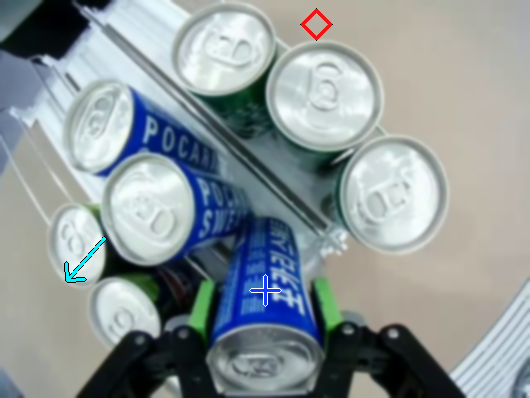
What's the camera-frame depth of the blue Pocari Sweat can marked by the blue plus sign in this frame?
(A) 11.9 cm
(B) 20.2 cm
(A) 11.9 cm
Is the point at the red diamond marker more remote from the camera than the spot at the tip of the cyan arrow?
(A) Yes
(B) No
(A) Yes
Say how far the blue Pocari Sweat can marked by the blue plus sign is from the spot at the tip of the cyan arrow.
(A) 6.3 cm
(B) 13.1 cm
(B) 13.1 cm
